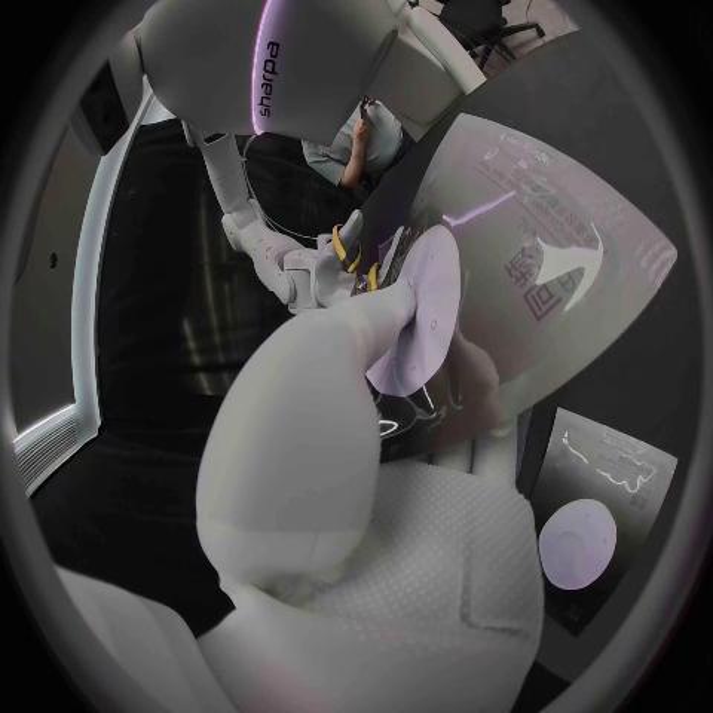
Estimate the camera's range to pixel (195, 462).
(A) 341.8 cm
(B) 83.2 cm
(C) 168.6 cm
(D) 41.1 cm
(B) 83.2 cm
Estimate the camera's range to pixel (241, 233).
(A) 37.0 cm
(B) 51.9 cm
(A) 37.0 cm
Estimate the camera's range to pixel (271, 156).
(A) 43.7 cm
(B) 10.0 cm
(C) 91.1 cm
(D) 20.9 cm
(C) 91.1 cm
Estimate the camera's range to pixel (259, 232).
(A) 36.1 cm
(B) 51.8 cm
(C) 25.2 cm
(A) 36.1 cm
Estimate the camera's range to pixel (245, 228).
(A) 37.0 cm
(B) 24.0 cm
(A) 37.0 cm
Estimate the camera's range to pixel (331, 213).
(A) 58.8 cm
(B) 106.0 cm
(B) 106.0 cm
